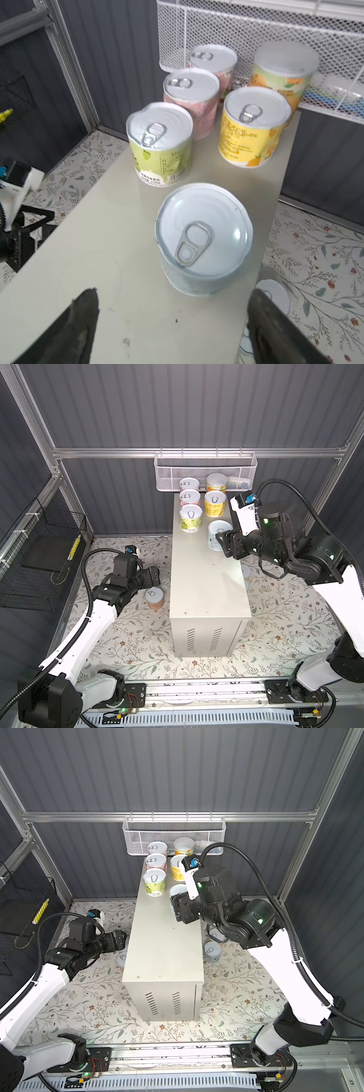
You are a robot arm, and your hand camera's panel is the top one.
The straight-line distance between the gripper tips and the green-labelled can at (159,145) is 151 mm.
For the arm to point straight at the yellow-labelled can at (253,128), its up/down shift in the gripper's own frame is 34 mm up.
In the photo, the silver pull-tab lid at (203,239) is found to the right of the gripper.
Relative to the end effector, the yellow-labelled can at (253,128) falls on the right.
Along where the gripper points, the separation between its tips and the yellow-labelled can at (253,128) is 164 mm.
